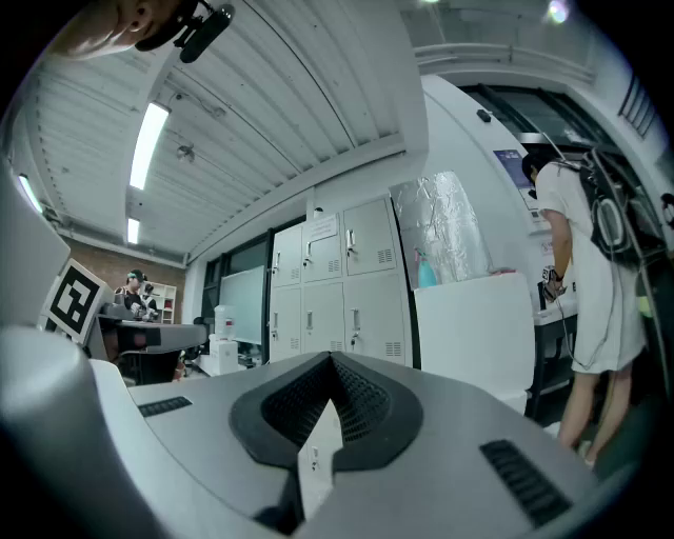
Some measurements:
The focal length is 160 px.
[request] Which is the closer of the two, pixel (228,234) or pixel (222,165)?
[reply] Pixel (222,165).
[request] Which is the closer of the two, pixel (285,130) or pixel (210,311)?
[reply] Pixel (285,130).
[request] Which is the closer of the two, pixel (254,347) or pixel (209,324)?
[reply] Pixel (254,347).
